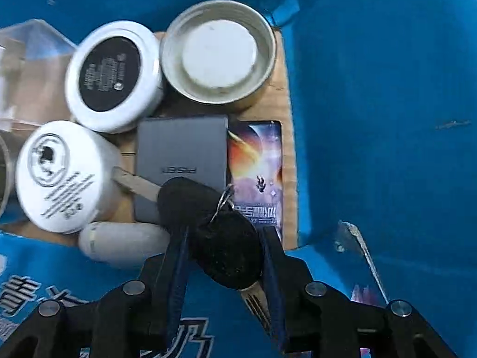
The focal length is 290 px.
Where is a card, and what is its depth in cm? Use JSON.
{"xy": [256, 164], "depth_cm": 12.0}
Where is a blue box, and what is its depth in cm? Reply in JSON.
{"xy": [403, 122], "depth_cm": 9.4}
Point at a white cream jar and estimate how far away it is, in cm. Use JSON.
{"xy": [63, 177], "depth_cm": 13.9}
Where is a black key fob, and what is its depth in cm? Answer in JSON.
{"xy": [228, 251], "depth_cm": 11.1}
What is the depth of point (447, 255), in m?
0.07
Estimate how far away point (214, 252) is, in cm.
11.2
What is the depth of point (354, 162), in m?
0.12
